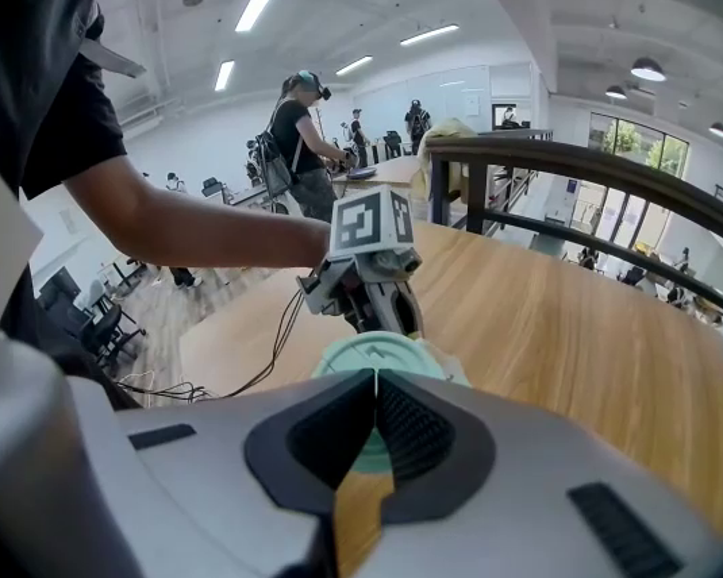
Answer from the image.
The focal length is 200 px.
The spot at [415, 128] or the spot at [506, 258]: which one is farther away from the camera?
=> spot at [415, 128]
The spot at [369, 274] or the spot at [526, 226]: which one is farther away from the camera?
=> spot at [526, 226]
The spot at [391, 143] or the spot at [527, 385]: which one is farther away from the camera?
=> spot at [391, 143]
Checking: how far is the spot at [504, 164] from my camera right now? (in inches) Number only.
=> 16.9
